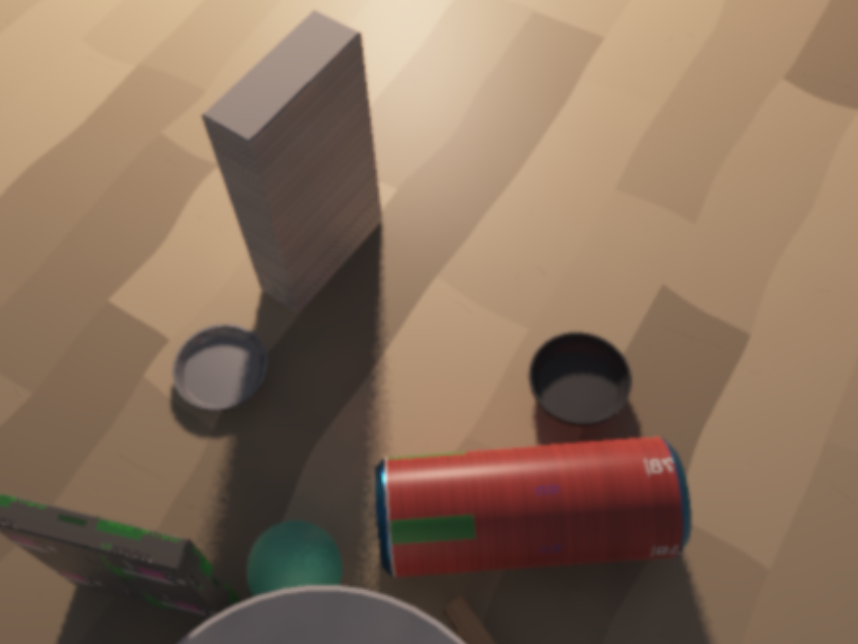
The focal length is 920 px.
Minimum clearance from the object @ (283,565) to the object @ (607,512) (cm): 1.8
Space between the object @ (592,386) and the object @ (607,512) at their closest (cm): 1.7
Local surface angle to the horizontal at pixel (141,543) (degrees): 0
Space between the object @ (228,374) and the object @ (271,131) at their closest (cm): 2.5
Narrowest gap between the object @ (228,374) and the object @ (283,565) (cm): 7.5
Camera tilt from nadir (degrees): 29
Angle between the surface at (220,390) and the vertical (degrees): 90
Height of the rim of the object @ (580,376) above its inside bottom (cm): 1.2
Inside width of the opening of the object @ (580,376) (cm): 4.8
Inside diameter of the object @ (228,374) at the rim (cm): 4.7
